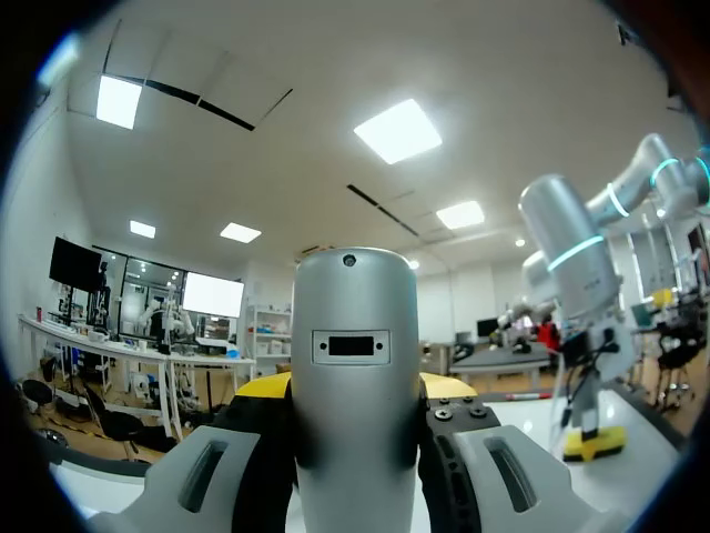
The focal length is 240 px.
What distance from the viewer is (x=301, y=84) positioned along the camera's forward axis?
51.39 inches

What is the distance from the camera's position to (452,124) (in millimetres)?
1685

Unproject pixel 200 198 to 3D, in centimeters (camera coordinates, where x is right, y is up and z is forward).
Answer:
(-216.1, 103.6, 251.0)

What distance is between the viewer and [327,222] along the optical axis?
11.417 ft

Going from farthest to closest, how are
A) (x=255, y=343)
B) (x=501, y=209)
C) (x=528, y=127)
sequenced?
1. (x=255, y=343)
2. (x=501, y=209)
3. (x=528, y=127)

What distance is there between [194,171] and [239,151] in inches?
27.44

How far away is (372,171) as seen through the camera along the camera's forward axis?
2397 millimetres

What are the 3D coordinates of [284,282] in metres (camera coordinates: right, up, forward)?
(-1.761, -0.175, 5.252)

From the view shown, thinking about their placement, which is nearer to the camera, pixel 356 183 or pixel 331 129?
pixel 331 129

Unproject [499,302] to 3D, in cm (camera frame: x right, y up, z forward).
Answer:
(295.3, -58.5, 435.6)

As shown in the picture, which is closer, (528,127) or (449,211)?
(528,127)

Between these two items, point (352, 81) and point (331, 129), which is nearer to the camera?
point (352, 81)

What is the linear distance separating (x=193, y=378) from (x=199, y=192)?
239.7 cm

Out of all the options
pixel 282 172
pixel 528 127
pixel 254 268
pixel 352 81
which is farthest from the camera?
pixel 254 268

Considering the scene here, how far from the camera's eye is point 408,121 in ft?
5.24

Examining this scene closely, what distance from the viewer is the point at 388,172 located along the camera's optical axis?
240.2cm

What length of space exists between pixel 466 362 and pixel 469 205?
87.18 inches

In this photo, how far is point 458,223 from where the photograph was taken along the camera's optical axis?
3387mm

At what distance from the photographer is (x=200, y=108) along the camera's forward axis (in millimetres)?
1260

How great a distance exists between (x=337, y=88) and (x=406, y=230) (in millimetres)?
2660

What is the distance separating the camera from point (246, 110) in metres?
1.45

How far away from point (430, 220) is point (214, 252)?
4.23 metres

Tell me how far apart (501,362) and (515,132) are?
2.07m
